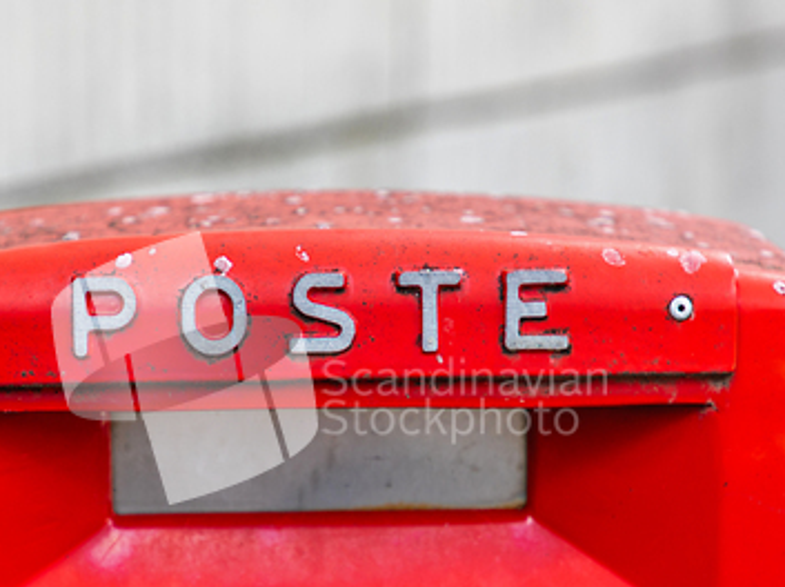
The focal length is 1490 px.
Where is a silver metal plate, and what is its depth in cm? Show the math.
Pixel: (316, 461)
Endpoints: (112, 461), (525, 456)
Span in the image = sqrt((525 - 112)^2 + (461 - 456)^2) = 413 px
Actual span ≈ 17.0 cm
Depth = focal length * actual span / span in the image = 1490 * 17.0 / 413 = 61.3 cm
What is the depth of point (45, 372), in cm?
56.1
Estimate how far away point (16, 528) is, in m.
0.595
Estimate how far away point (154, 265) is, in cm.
56.3
